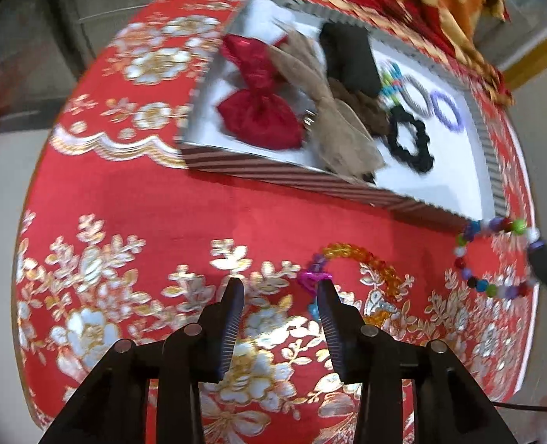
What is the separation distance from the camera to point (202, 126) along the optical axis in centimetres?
15.6

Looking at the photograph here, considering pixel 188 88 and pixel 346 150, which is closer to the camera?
pixel 346 150

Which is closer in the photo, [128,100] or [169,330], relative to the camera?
[169,330]

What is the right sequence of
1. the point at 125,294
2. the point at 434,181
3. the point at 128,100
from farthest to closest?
the point at 434,181 > the point at 128,100 > the point at 125,294

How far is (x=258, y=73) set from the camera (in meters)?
0.149

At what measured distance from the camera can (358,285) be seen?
16.0cm

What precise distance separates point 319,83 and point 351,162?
0.059 m

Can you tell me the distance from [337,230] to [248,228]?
0.205ft

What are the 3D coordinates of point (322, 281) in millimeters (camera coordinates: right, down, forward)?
(25, 30, 115)

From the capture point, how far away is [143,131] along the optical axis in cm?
15.3

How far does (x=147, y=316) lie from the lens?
129mm

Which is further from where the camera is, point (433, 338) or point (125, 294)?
point (433, 338)

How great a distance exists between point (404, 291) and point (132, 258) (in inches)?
8.03

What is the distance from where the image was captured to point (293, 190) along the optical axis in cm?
16.5

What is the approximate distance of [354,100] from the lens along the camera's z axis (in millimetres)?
168

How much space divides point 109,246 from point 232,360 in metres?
0.111

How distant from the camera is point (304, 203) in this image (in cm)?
16.5

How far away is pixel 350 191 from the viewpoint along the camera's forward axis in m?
0.149

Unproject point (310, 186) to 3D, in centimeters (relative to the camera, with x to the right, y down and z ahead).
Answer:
(2.4, -2.3, 15.3)

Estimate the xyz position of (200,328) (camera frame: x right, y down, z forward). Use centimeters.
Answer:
(-2.6, 3.8, 7.7)

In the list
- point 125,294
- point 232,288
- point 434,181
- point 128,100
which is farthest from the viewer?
point 434,181

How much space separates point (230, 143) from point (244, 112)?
0.082 ft

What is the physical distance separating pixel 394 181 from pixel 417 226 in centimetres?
4.5
